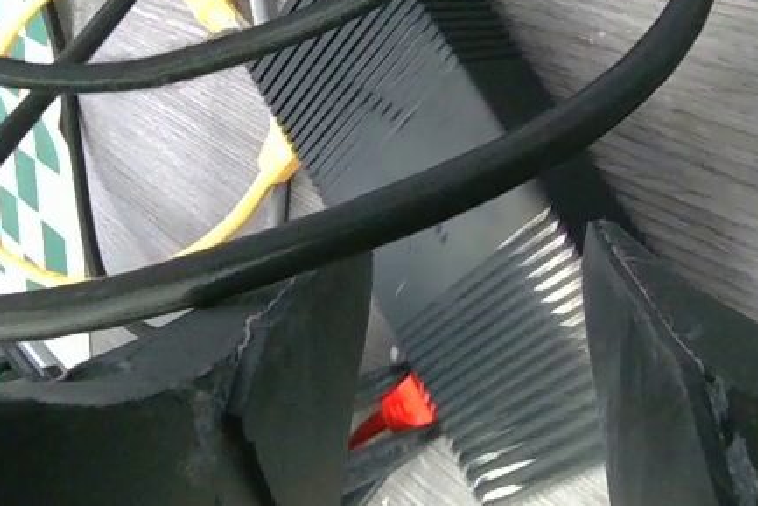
Does the yellow plug located at (209,0) fall inside the right half of the frame?
No
If the red plug located at (405,408) and the yellow plug located at (209,0) are sorted by x with reverse=True, which ends up last, the yellow plug located at (209,0) or the red plug located at (405,408)?
The yellow plug
